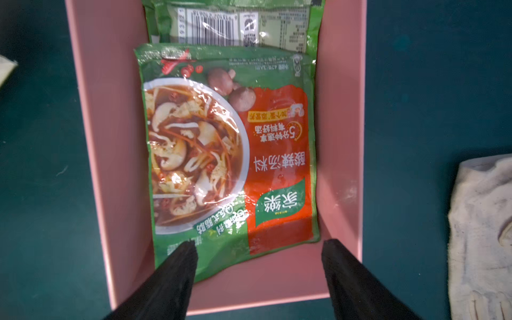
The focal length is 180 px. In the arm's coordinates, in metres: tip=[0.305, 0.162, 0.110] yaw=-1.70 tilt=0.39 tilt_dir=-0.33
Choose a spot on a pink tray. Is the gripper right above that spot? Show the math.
Pink tray: pixel (107, 24)
Spot straight below the gripper: (255, 212)
Offset right in the image ≈ -0.097 m
Offset up in the image ≈ 0.124 m
Image right, in the arm's axes = (cos(yaw), sin(yaw)) = (cos(-1.70), sin(-1.70)) = (-0.129, -0.992)
Image up, in the arm's axes = (-sin(yaw), cos(yaw)) = (0.992, -0.129)
Move = offset right * image right + offset up * image up = -0.097 * (-0.129, -0.992) + 0.124 * (0.992, -0.129) = (0.136, 0.080) m
New position = tip + move = (0.305, 0.162) + (0.136, 0.080) = (0.441, 0.242) m
Distance to move = sqrt(0.136^2 + 0.080^2) = 0.158 m
Lined up (within 0.02 m)? 0.158 >= 0.02, so no
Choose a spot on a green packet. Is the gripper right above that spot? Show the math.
Green packet: pixel (228, 99)
Spot straight below the gripper: (255, 212)
Offset right in the image ≈ -0.023 m
Offset up in the image ≈ 0.088 m
Image right, in the arm's axes = (cos(yaw), sin(yaw)) = (cos(-1.70), sin(-1.70)) = (-0.129, -0.992)
Image up, in the arm's axes = (-sin(yaw), cos(yaw)) = (0.992, -0.129)
Move = offset right * image right + offset up * image up = -0.023 * (-0.129, -0.992) + 0.088 * (0.992, -0.129) = (0.090, 0.011) m
New position = tip + move = (0.305, 0.162) + (0.090, 0.011) = (0.395, 0.173) m
Distance to move = sqrt(0.090^2 + 0.011^2) = 0.091 m
Lined up (within 0.02 m)? 0.091 >= 0.02, so no
